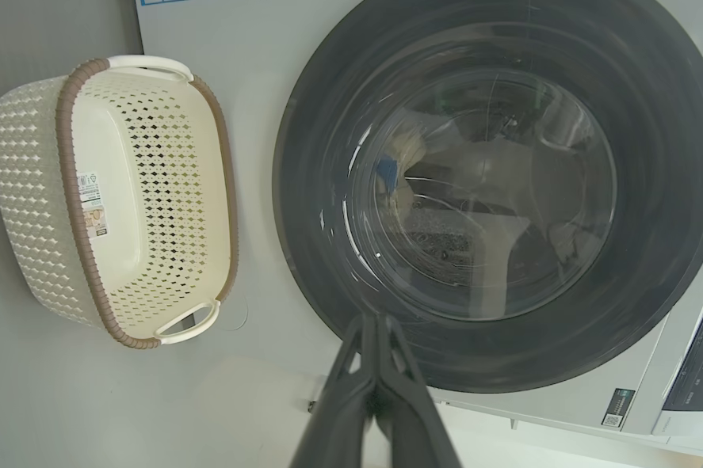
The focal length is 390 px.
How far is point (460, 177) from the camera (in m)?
0.48
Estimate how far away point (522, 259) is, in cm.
48.2
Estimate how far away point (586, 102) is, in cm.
39.5
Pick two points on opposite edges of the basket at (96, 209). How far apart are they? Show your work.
Physical size ≈ 24.1 cm
Opposite edges: (6, 228), (232, 181)
Size in pixels = √((232 − 6)² + (228 − 181)²) = 231 px
